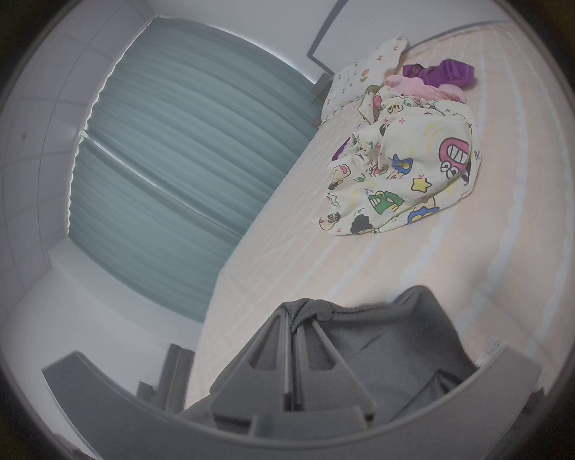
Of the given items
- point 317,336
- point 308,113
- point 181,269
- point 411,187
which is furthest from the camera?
point 181,269

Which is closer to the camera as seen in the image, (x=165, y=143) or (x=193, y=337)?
(x=165, y=143)

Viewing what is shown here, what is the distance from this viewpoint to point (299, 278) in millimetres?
321

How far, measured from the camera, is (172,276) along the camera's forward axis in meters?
1.63

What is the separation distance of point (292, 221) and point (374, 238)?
328 mm

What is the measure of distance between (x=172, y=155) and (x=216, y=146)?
1.420 feet

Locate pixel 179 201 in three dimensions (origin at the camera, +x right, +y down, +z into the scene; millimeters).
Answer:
(-1083, -287, 1349)

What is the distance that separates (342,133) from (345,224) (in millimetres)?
512

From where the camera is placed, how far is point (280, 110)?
4.075ft

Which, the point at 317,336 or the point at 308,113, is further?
the point at 308,113

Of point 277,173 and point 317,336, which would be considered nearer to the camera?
point 317,336

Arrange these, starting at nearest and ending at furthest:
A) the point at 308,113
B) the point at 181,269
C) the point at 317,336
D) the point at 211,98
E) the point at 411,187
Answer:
1. the point at 317,336
2. the point at 411,187
3. the point at 211,98
4. the point at 308,113
5. the point at 181,269

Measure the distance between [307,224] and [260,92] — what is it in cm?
147.7

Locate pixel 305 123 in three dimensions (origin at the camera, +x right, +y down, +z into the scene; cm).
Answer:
(17.4, -104.8, 133.8)

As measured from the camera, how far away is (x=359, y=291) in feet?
0.63

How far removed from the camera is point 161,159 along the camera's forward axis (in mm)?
1136

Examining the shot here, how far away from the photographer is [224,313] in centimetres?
59.9

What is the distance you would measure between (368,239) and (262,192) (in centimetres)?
137.1

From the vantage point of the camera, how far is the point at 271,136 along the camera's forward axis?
1.32 metres

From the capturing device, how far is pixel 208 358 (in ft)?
1.57

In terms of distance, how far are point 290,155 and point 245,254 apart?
3.504 feet

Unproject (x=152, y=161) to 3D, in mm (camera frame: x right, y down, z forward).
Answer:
(-1289, -657, 1113)

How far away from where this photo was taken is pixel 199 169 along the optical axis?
1.28m
